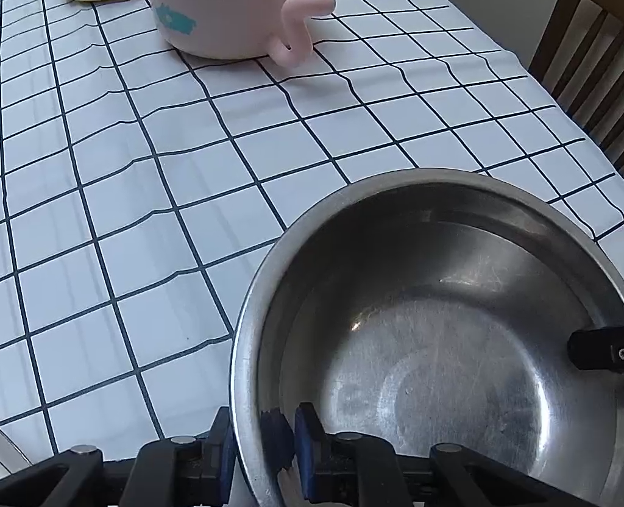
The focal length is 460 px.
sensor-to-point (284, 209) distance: 25 centimetres
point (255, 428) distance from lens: 13 centimetres
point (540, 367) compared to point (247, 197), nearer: Point (540, 367)
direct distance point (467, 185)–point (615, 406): 12 centimetres
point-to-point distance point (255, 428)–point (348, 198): 9 centimetres
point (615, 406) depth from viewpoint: 17 centimetres
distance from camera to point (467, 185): 19 centimetres
